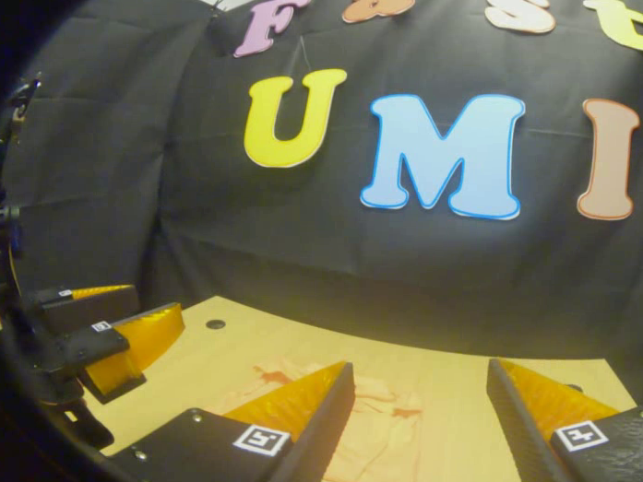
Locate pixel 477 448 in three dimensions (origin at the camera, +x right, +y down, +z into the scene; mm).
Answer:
(192, 359, 291)

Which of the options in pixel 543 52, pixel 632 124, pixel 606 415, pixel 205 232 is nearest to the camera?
pixel 606 415

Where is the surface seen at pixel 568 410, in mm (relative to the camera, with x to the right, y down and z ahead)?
(82, 75, 62)

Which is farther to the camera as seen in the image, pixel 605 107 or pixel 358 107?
pixel 358 107

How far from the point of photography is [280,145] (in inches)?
28.53

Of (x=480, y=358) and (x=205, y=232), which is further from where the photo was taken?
(x=205, y=232)

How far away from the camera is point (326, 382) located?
0.411 ft

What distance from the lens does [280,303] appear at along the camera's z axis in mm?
781

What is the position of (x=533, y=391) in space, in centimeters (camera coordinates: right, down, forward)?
(8.2, 7.5, 8.5)

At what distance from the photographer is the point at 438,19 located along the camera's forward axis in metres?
0.496

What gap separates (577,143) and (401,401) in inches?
26.10

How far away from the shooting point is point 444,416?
1.245ft

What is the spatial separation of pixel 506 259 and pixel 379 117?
1.461 ft

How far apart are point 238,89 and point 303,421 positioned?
3.190 feet

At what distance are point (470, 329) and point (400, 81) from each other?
655 millimetres

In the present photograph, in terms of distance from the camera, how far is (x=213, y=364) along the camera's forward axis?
0.550 metres

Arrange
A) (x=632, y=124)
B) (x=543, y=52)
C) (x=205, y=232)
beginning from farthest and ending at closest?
(x=205, y=232) > (x=543, y=52) > (x=632, y=124)

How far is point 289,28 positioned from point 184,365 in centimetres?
107.1

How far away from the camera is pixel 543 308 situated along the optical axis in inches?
18.48

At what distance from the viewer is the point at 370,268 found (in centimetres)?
63.8

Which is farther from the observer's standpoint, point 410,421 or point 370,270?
point 370,270

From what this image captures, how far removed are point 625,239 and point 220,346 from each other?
92.7 centimetres

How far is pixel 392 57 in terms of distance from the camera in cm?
56.8
